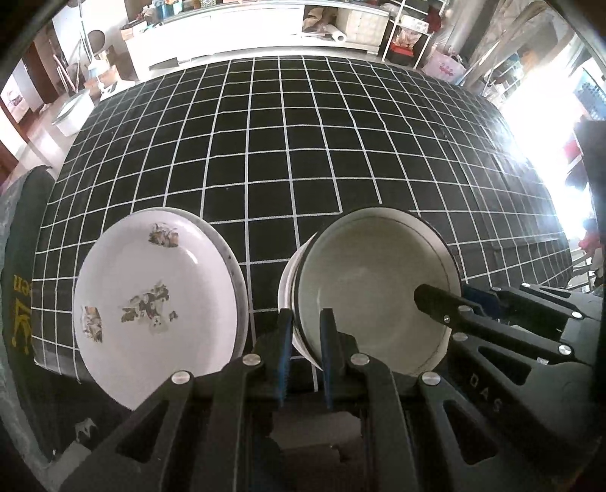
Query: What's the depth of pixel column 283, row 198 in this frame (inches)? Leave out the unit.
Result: 8.9
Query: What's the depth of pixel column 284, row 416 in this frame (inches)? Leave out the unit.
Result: 6.3
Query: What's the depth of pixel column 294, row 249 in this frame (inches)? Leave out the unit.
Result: 8.3
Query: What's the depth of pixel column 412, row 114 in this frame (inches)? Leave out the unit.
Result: 12.2
